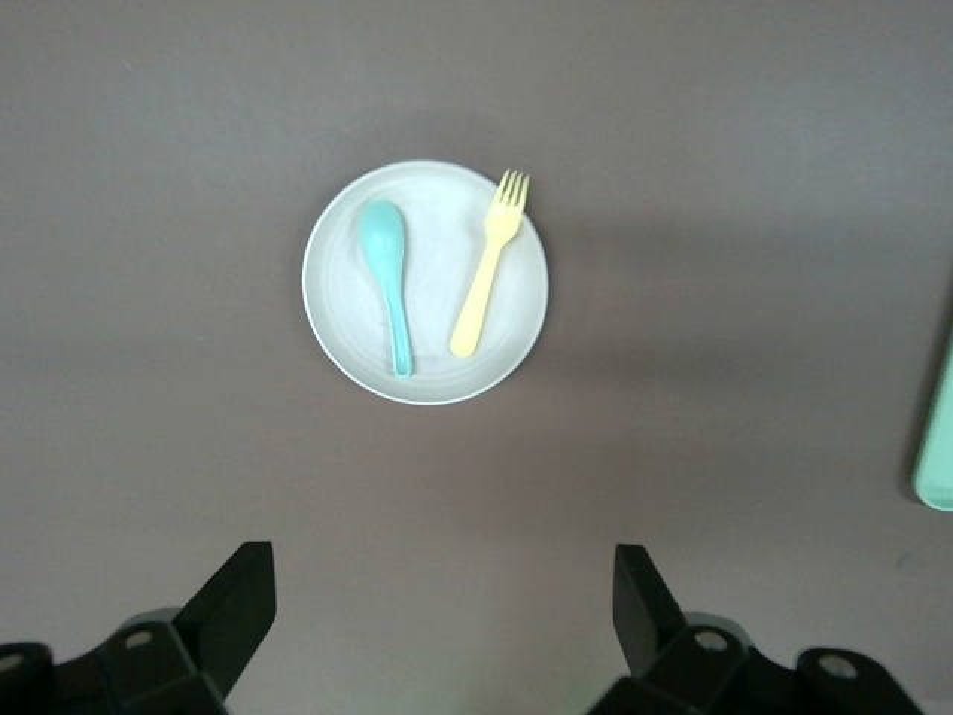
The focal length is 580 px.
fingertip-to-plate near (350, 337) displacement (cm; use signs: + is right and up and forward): (-10.1, +5.6, +33.4)
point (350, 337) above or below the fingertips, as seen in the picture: above
